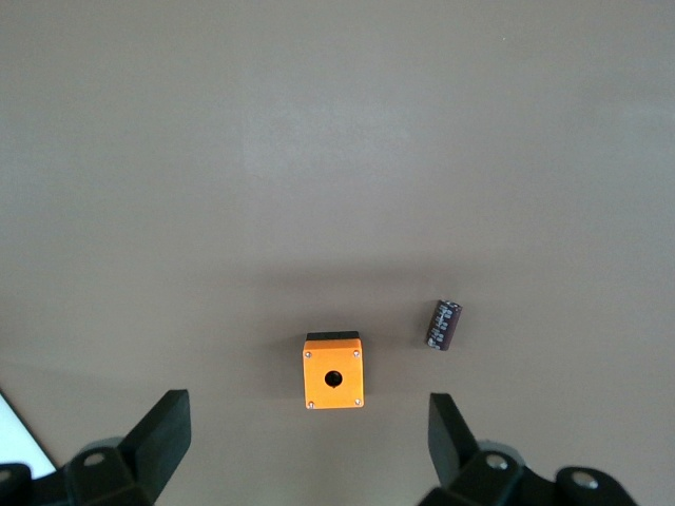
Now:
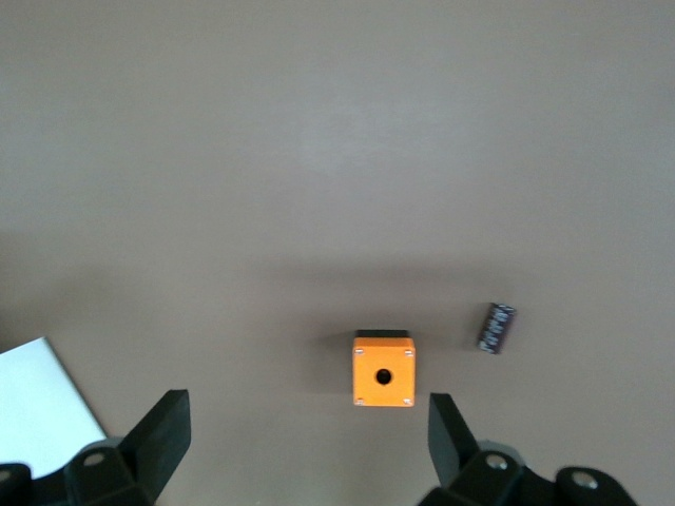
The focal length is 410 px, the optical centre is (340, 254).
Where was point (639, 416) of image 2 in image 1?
[579, 403]
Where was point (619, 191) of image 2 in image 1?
[552, 188]
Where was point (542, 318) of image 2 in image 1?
[486, 314]
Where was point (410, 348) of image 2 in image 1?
[358, 349]
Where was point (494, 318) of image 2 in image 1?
[440, 315]
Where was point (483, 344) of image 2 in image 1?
[431, 341]
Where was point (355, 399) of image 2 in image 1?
[307, 402]
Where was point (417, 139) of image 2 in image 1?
[358, 142]
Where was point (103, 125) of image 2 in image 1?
[33, 132]
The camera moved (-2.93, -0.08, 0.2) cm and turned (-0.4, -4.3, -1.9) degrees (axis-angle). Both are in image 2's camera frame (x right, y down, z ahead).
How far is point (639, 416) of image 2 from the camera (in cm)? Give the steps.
Match in image 1: (579, 403)
Lens distortion: small
Corrected for the turn = (579, 403) rotated by (0.4, 4.3, 1.9) degrees = (616, 416)
Parallax in x = 616 - 639 = -23 px
Pixels from centre = 616 - 340 = 276 px
Depth = (focal length · move right - pixels from centre · move ahead) / parallax = (410 · (-2.93) - 276 · 0.2) / (-23) = (-1201.3 - 55.2) / (-23) = -1256.5 / (-23) = 54.6 cm
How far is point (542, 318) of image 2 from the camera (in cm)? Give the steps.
Match in image 1: (486, 314)
Lens distortion: small
Corrected for the turn = (486, 314) rotated by (0.4, 4.3, 1.9) degrees = (519, 318)
Parallax in x = 519 - 542 = -23 px
Pixels from centre = 519 - 340 = 179 px
Depth = (focal length · move right - pixels from centre · move ahead) / parallax = (410 · (-2.93) - 179 · 0.2) / (-23) = (-1201.3 - 35.8) / (-23) = -1237.1 / (-23) = 53.8 cm
